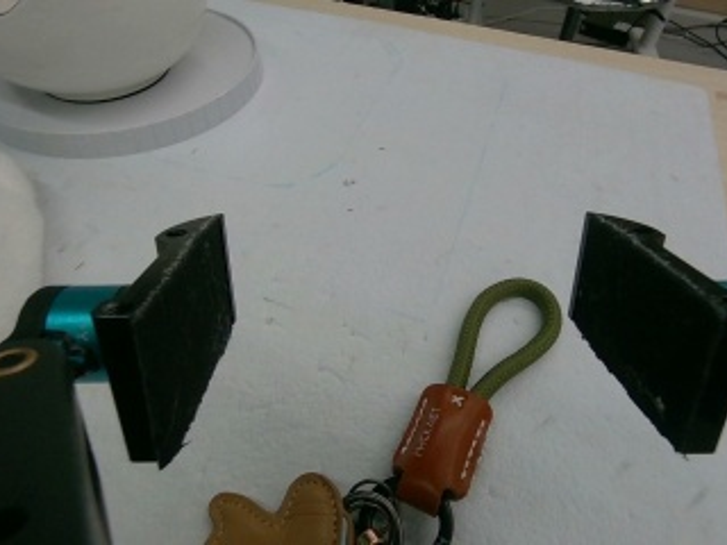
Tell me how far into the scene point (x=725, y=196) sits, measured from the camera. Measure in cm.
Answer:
24.8 cm
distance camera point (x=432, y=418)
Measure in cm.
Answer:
15.4 cm
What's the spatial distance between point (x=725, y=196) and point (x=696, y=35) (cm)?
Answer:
206.4 cm
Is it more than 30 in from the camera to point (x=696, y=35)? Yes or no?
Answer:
yes
